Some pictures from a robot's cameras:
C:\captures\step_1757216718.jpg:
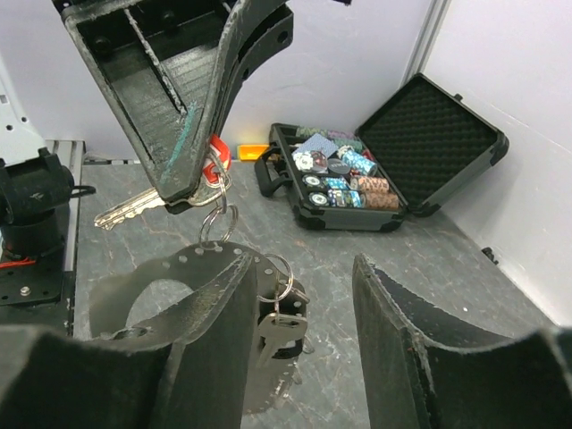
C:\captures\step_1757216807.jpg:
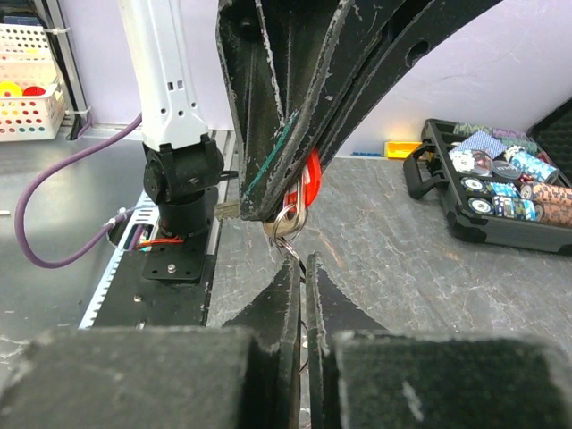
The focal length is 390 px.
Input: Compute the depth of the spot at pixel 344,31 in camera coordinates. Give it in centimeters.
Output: approximately 10.7cm
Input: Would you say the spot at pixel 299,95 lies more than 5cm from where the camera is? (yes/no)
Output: yes
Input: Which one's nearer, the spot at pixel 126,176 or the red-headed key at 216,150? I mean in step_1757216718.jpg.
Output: the red-headed key at 216,150
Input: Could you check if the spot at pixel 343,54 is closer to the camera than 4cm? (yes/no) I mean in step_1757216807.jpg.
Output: no
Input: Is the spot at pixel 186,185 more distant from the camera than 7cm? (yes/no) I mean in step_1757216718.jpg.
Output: yes
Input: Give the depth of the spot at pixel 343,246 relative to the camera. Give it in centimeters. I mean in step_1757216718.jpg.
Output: approximately 67.3cm
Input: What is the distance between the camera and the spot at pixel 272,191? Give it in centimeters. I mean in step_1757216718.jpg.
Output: approximately 73.9cm
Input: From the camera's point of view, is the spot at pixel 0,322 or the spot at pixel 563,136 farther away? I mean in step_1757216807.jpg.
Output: the spot at pixel 563,136
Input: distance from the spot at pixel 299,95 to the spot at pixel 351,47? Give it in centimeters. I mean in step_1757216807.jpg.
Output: approximately 2.4cm
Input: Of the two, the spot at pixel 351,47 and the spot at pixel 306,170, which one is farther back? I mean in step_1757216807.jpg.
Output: the spot at pixel 306,170
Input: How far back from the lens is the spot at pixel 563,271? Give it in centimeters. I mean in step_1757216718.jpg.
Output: approximately 62.5cm
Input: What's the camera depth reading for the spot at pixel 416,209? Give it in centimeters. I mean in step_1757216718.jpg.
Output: approximately 71.3cm
